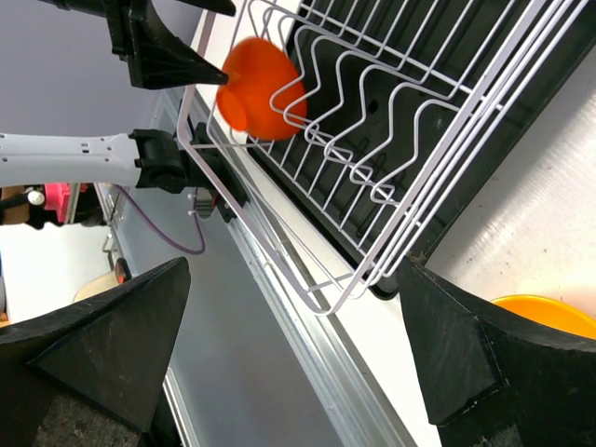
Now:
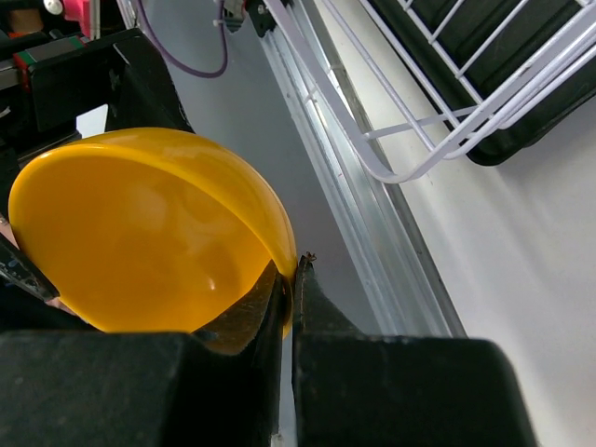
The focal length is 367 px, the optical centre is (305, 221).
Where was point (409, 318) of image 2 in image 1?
[367, 432]
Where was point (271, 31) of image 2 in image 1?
[234, 218]
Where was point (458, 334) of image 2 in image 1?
[406, 438]
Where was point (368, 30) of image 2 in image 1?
[303, 218]
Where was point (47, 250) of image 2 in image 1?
hidden
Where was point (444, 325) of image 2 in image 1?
[394, 432]
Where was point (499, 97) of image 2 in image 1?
[362, 267]
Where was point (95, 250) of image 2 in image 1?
hidden
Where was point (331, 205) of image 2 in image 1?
[292, 345]
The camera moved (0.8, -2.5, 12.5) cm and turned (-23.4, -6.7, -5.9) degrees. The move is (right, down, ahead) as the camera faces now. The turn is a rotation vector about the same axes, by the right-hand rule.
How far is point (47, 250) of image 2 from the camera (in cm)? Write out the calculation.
Same point in image 1: hidden, so can't triangulate
Estimated depth ≈ 15.0 cm
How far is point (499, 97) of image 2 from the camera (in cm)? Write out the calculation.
Same point in image 1: (362, 267)
Lens distortion: small
Without the rotation = (362, 267) rotated by (23.4, 6.7, 5.9) degrees = (413, 122)
Disparity in x = 413 − 499 = -86 px
Pixels from centre = 413 − 305 = 108 px
Depth = (focal length × move right − pixels from centre × move ahead) / disparity = (367 × 0.8 − 108 × 12.5) / (-86) = (293.6 − 1350) / (-86) = -1056.4 / (-86) = 12.3 cm
